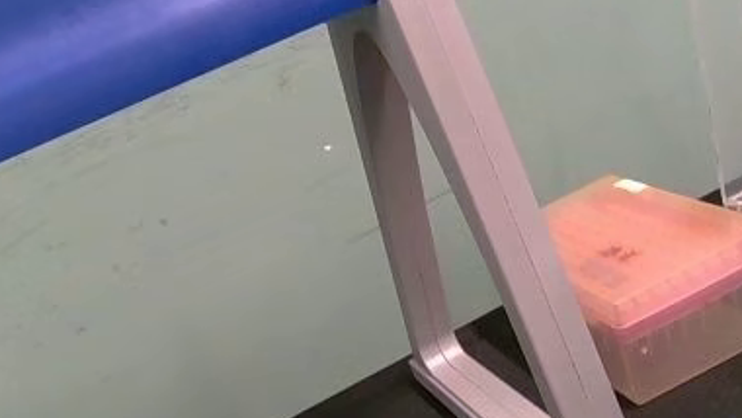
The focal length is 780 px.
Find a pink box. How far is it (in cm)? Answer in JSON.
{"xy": [668, 278], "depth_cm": 29.6}
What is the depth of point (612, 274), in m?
0.306
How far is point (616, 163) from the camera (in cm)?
77.9
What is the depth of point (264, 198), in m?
0.666
